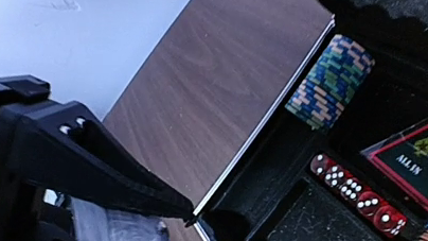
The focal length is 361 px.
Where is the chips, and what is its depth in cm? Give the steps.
Pixel: (331, 82)
Edges: (310, 68), (352, 98)
Size in the image = √((352 − 310)² + (98 − 68)²) = 52 px
Actual size ≈ 3.7 cm
Depth = focal length × actual size ÷ size in the image = 361 × 3.7 ÷ 52 = 25.7 cm
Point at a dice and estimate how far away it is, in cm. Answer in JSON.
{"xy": [355, 191], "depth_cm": 21.6}
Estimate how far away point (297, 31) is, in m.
0.35
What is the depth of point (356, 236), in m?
0.21
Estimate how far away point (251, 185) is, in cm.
28.7
